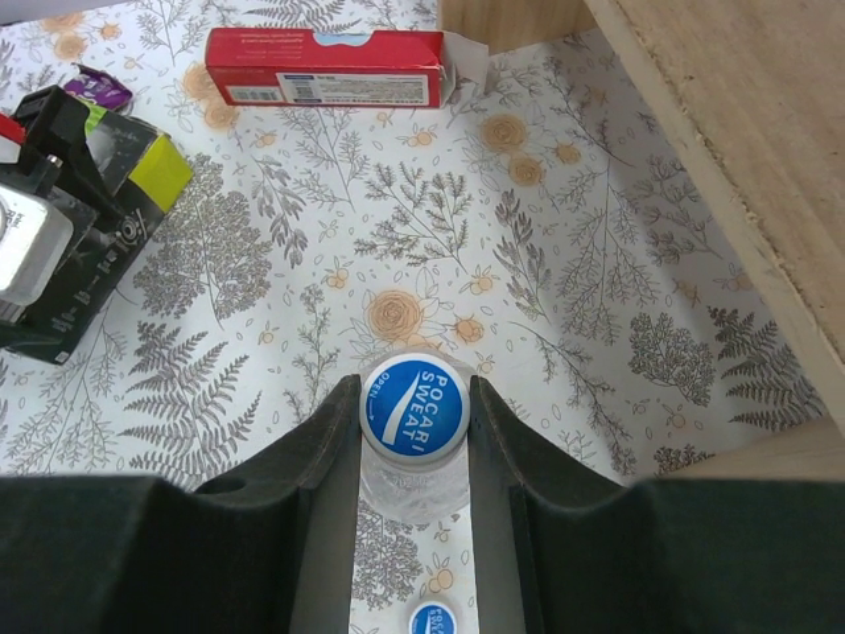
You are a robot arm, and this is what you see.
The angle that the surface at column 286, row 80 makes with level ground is 89 deg.
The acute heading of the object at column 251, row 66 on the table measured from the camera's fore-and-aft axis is 84 deg.
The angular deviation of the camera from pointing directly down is 20 deg.
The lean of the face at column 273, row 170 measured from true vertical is 90 deg.
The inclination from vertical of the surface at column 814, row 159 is 90 deg.
